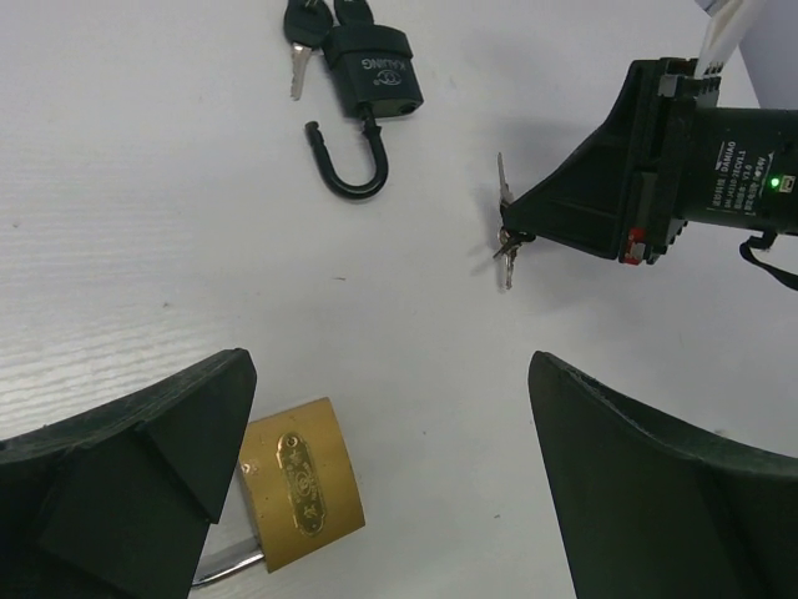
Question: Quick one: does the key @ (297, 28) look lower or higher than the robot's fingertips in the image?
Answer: higher

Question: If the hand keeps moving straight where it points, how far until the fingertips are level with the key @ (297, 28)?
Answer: ~228 mm

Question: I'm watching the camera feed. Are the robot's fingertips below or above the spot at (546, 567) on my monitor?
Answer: above

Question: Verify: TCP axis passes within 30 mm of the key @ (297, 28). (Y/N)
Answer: N

